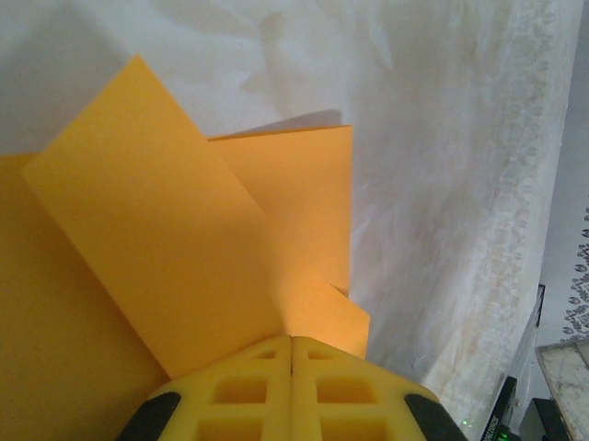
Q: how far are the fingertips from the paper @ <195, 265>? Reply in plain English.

Something like 1.6 inches.

